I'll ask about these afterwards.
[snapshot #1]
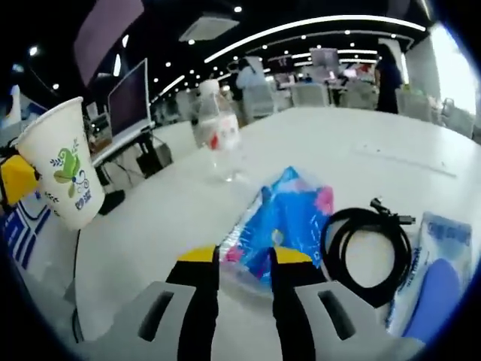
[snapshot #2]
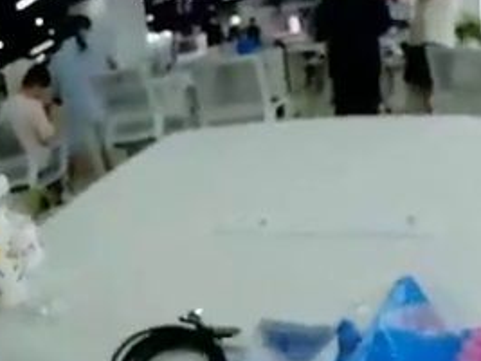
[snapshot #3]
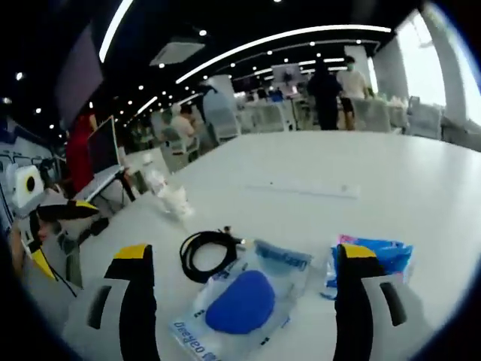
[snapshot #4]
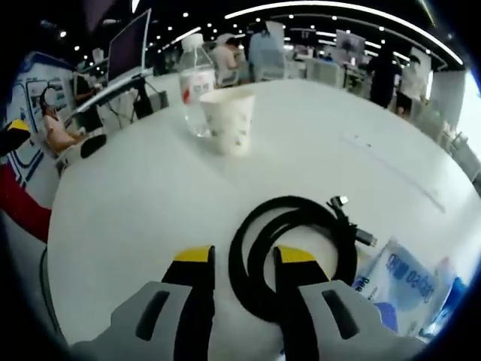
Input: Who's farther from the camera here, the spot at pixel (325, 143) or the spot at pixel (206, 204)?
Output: Looks like the spot at pixel (325, 143).
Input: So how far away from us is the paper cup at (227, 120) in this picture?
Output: 0.18 meters.
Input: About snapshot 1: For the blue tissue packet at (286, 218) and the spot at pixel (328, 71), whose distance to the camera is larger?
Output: I'd go with the spot at pixel (328, 71).
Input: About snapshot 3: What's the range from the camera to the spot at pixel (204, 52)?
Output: Around 3.06 meters.
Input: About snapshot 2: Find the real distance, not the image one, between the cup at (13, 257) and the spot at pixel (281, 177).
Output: Just about 0.44 meters.
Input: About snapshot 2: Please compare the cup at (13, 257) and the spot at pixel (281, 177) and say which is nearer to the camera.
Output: Should be the cup at (13, 257).
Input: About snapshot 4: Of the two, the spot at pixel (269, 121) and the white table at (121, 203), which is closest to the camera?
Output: The white table at (121, 203) is closest.
